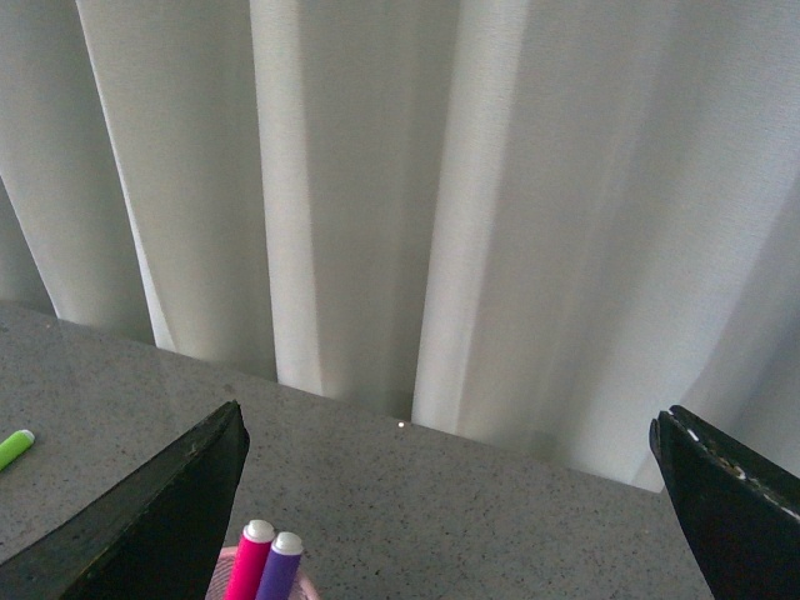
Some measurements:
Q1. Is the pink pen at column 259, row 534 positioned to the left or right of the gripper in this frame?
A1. From what I can see, left.

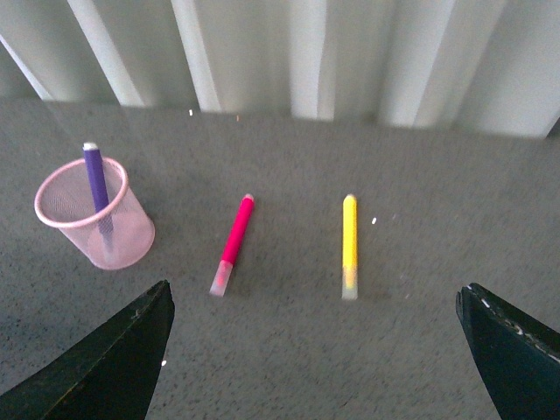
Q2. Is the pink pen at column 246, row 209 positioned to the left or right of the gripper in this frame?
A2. From what I can see, left.

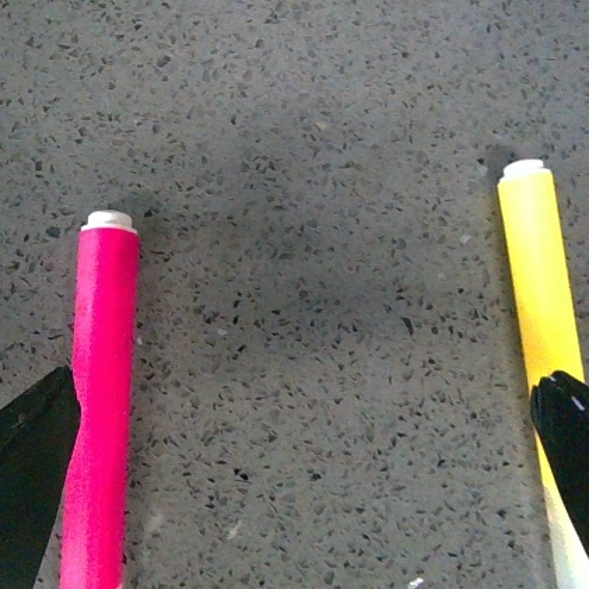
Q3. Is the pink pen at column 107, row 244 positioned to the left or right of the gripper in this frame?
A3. From what I can see, left.

